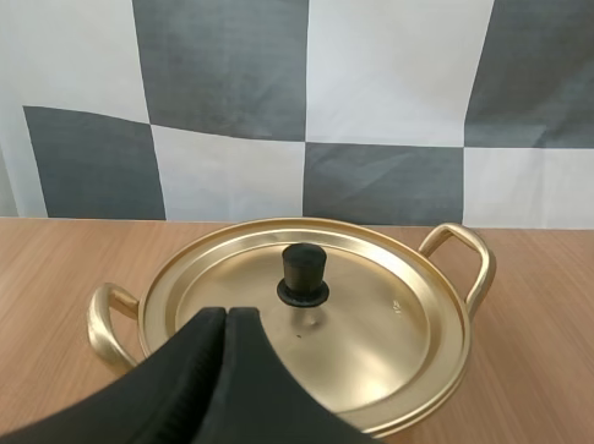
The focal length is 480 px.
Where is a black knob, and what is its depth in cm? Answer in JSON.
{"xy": [303, 288], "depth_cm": 24.4}
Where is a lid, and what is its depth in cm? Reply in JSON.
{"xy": [371, 335], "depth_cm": 23.5}
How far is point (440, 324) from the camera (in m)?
0.245
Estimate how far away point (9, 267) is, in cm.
39.4
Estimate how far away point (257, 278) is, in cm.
28.2
